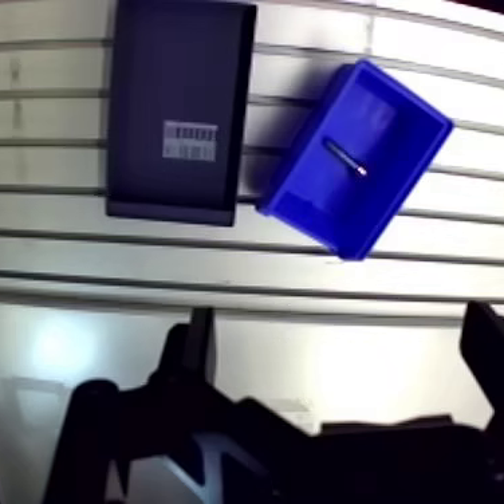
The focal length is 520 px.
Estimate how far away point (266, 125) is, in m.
0.483
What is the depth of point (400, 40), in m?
0.450
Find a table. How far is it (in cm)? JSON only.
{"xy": [221, 262], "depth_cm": 53.8}
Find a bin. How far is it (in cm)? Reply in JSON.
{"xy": [310, 228], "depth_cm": 48.6}
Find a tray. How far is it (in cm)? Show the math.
Location: (178, 82)
Edges: (108, 104), (245, 115)
Apparent size = sqrt((245 - 108)^2 + (115 - 104)^2) = 137 px
Real size: about 12.7 cm
Distance = focal length * real size / apparent size = 520 * 12.7 / 137 = 48.2 cm
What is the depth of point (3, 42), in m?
0.439
